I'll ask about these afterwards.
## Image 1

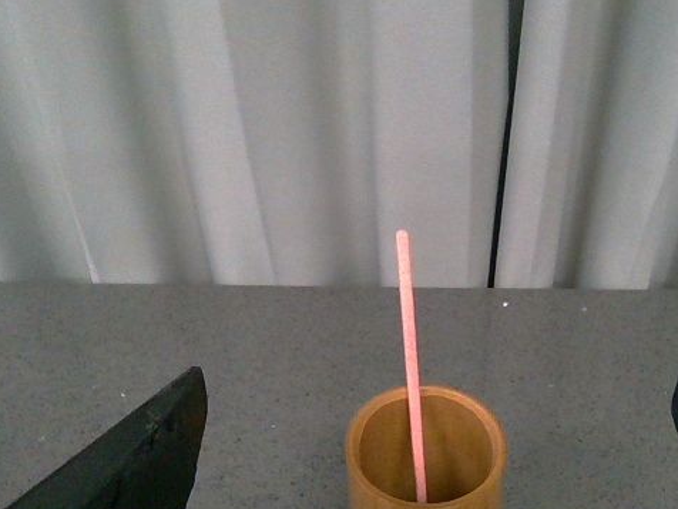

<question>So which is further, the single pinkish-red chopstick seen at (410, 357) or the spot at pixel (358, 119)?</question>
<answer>the spot at pixel (358, 119)</answer>
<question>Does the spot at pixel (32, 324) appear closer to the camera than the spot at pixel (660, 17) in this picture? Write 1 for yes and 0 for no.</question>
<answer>0</answer>
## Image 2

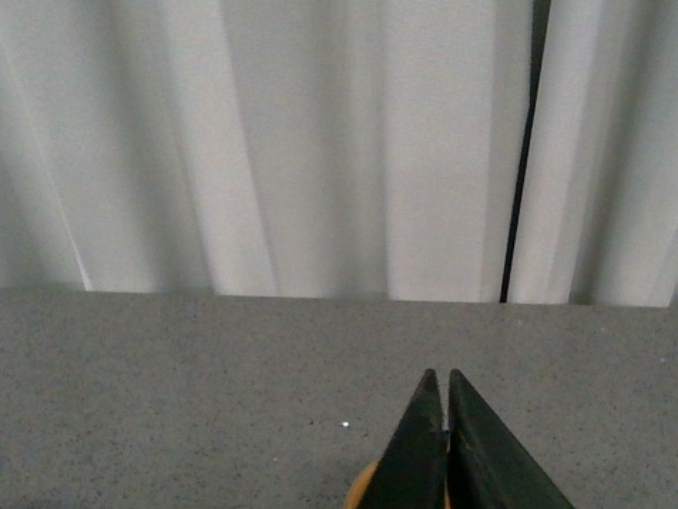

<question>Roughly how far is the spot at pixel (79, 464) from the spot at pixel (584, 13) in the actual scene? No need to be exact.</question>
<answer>roughly 53 centimeters</answer>
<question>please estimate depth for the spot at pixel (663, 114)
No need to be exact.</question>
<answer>roughly 48 centimeters</answer>
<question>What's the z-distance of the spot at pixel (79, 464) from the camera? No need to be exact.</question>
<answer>roughly 45 centimeters</answer>
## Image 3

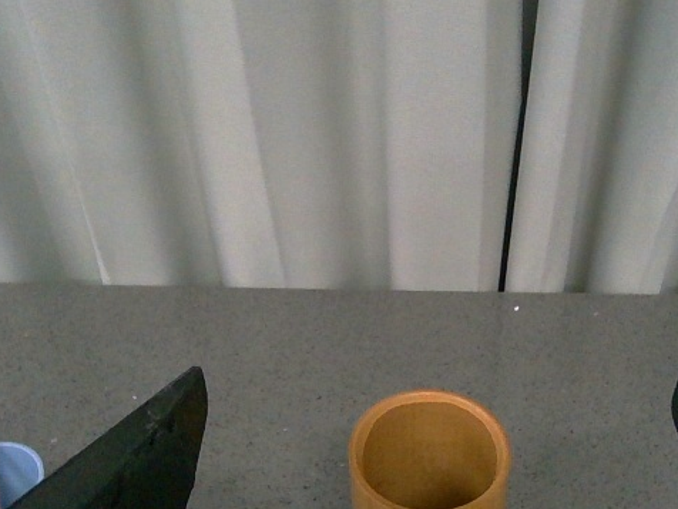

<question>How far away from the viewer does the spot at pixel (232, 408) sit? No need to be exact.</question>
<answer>roughly 50 centimeters</answer>
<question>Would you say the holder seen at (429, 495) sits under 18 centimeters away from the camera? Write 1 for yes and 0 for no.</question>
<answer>0</answer>
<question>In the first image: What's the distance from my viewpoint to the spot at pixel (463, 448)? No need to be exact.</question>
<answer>roughly 31 centimeters</answer>
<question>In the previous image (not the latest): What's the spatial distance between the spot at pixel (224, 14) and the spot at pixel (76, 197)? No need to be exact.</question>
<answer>roughly 25 centimeters</answer>
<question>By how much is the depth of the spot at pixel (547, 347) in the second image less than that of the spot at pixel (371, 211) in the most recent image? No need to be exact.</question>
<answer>10 centimeters</answer>
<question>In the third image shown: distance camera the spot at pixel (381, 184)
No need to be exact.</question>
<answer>roughly 61 centimeters</answer>
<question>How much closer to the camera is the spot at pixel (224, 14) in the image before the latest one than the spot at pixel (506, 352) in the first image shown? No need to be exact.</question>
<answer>8 centimeters</answer>
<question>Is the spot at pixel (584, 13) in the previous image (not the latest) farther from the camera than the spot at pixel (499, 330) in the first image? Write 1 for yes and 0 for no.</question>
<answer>0</answer>
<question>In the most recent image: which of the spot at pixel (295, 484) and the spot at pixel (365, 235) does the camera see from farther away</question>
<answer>the spot at pixel (365, 235)</answer>
